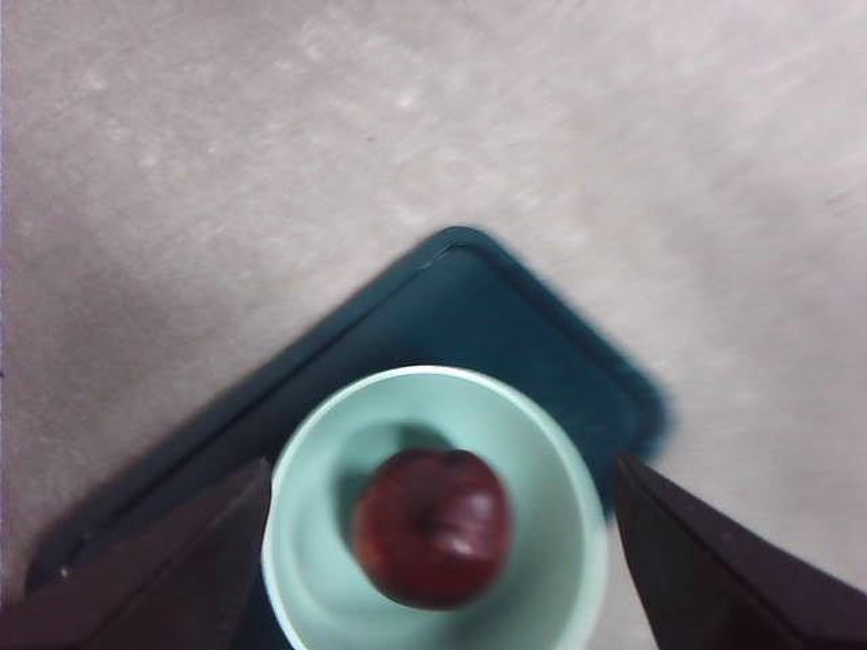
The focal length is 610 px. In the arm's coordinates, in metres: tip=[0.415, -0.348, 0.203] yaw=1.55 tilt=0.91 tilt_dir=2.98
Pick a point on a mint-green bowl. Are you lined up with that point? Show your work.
Mint-green bowl: at (554, 469)
Going straight down, the gripper lands at: (390, 576)
Error right in the image ≈ 0.065 m
Error up in the image ≈ 0.041 m
Image right, in the arm's axes = (cos(yaw), sin(yaw)) = (cos(1.55), sin(1.55)) = (0.021, 1.000)
Image up, in the arm's axes = (-sin(yaw), cos(yaw)) = (-1.000, 0.021)
Move = error right × image right + error up × image up = 0.065 × (0.021, 1.000) + 0.041 × (-1.000, 0.021) = (-0.040, 0.066) m
Goal = tip + move = (0.415, -0.348) + (-0.040, 0.066) = (0.375, -0.282) m
Distance to move = √((-0.040)² + 0.066²) = 0.077 m
Lined up (within 0.02 m)? 0.077 ≥ 0.02, so no
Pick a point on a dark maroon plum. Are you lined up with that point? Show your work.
Dark maroon plum: at (434, 526)
Going straight down, the gripper lands at: (390, 576)
Error right in the image ≈ 0.015 m
Error up in the image ≈ 0.015 m
Image right, in the arm's axes = (cos(yaw), sin(yaw)) = (cos(1.55), sin(1.55)) = (0.021, 1.000)
Image up, in the arm's axes = (-sin(yaw), cos(yaw)) = (-1.000, 0.021)
Move = error right × image right + error up × image up = 0.015 × (0.021, 1.000) + 0.015 × (-1.000, 0.021) = (-0.015, 0.015) m
Goal = tip + move = (0.415, -0.348) + (-0.015, 0.015) = (0.400, -0.333) m
Distance to move = √((-0.015)² + 0.015²) = 0.021 m
Lined up (within 0.02 m)? 0.021 ≥ 0.02, so no
